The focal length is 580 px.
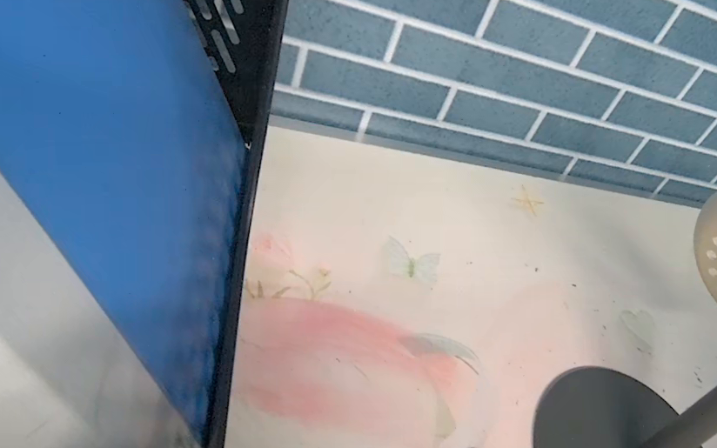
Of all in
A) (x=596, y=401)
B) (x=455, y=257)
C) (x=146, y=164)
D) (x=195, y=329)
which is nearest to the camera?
(x=146, y=164)

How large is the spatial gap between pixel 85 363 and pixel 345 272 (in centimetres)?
20.4

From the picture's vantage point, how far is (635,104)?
50.5 centimetres

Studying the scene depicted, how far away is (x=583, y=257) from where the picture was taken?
461mm

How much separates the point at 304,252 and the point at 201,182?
0.09 metres

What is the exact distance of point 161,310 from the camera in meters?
0.26

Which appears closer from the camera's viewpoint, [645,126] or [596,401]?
[596,401]

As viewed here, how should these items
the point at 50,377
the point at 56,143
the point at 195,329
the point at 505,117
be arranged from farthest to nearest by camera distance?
1. the point at 505,117
2. the point at 195,329
3. the point at 56,143
4. the point at 50,377

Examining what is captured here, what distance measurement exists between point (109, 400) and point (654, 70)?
0.47m

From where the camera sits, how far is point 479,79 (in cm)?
48.1

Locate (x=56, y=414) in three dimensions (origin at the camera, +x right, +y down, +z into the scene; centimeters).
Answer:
(-8.3, 5.1, 18.9)

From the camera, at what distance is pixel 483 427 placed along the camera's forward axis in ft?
1.13

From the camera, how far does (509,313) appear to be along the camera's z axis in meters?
0.40

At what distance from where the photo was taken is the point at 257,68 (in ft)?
1.25

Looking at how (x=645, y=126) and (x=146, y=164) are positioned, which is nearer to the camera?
(x=146, y=164)

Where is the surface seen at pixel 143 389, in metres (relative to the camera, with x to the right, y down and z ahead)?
(-0.075, 0.057, 0.235)

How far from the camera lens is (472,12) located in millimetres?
437

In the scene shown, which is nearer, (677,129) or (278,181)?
(278,181)

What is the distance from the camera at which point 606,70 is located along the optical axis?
1.566 feet

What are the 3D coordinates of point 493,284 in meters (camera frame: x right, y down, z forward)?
(0.101, 0.042, 0.418)

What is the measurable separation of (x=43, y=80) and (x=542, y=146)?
0.43 metres

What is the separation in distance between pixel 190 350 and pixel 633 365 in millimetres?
304

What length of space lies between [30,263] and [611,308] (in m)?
0.39
